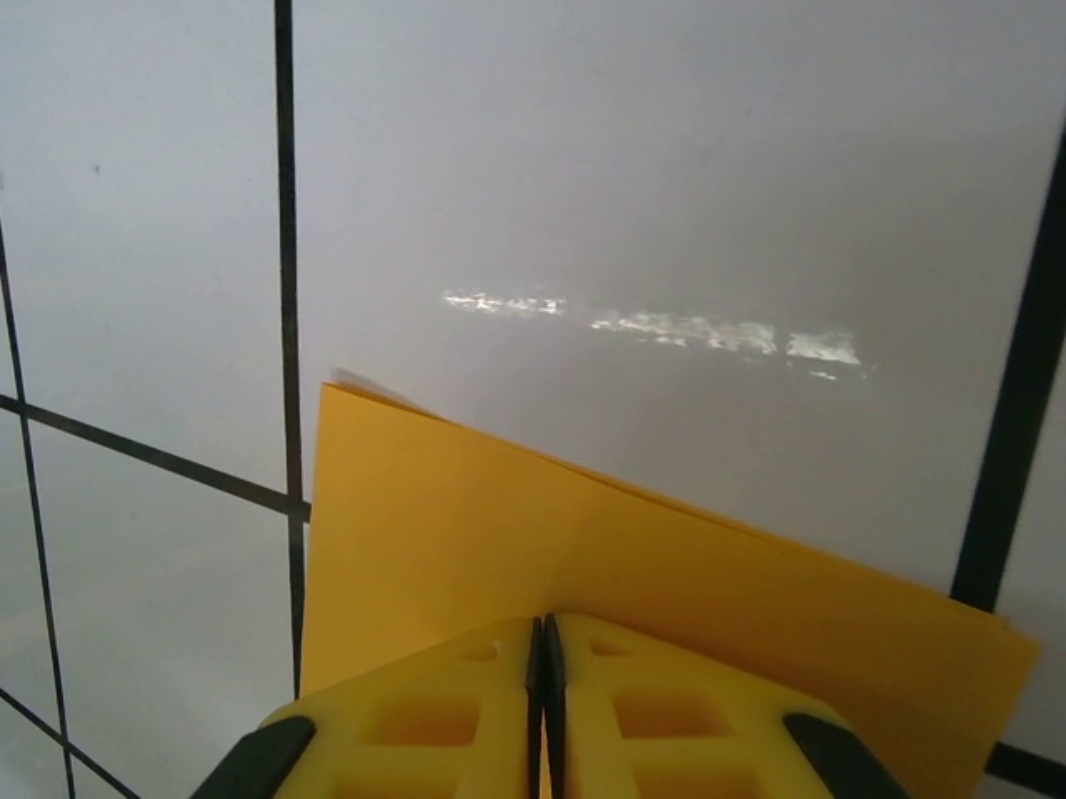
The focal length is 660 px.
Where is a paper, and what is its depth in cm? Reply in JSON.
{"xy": [450, 531], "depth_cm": 9.9}
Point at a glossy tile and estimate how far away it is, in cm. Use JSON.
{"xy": [693, 248], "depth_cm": 7.4}
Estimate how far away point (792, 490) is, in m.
0.073
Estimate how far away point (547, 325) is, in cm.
8.5
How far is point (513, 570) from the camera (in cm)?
9.5
